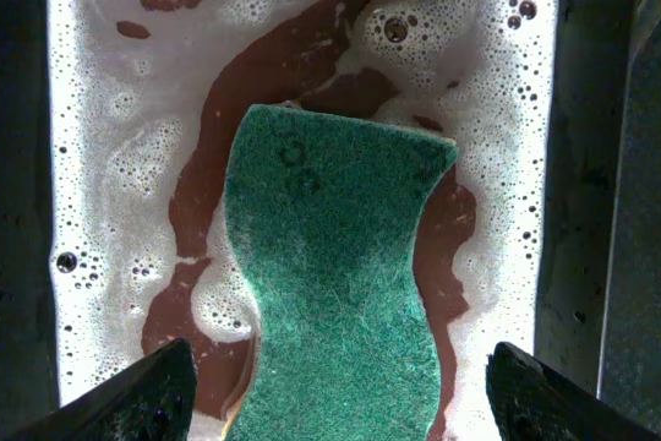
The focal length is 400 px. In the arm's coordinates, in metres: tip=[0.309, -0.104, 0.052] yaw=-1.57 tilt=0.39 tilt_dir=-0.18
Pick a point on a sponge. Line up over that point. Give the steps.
Sponge: at (339, 270)
Going straight down, the gripper lands at: (333, 321)
Gap right in the image ~ 0.001 m
Gap up in the image ~ 0.017 m
Image right, in the arm's axes = (cos(yaw), sin(yaw)) = (cos(-1.57), sin(-1.57)) = (0.001, -1.000)
Image up, in the arm's axes = (-sin(yaw), cos(yaw)) = (1.000, 0.001)
Move = gap right * image right + gap up * image up = 0.001 * (0.001, -1.000) + 0.017 * (1.000, 0.001) = (0.017, -0.001) m
New position = tip + move = (0.309, -0.104) + (0.017, -0.001) = (0.326, -0.105) m
Distance to move = sqrt(0.017**2 + (-0.001)**2) = 0.017 m
Lined up already (within 0.02 m)? 0.017 < 0.02, so yes
